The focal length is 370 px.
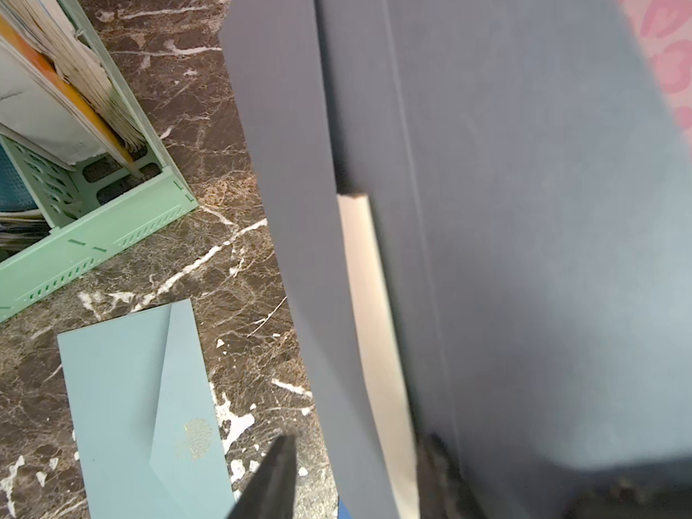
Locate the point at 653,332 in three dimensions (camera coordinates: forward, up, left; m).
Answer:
(0.048, -0.009, -0.041)

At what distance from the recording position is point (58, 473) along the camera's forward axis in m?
0.320

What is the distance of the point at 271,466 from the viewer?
0.269ft

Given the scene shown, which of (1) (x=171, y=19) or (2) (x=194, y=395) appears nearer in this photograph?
(2) (x=194, y=395)

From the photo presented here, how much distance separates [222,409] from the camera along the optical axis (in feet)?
1.130

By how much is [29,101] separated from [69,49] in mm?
56

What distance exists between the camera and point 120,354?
334 mm

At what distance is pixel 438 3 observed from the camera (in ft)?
0.182

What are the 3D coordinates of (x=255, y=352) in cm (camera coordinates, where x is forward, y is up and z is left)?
(35.4, -8.0, 8.3)

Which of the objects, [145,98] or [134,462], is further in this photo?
[145,98]

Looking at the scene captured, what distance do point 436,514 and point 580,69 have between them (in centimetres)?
8.0

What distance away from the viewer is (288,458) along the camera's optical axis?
8.6cm

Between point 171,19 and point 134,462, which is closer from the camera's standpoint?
point 134,462

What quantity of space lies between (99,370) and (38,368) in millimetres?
47

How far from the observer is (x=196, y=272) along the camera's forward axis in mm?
352

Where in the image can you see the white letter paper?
[369, 316]

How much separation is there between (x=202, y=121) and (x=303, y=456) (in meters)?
0.314

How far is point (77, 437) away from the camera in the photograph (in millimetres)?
323
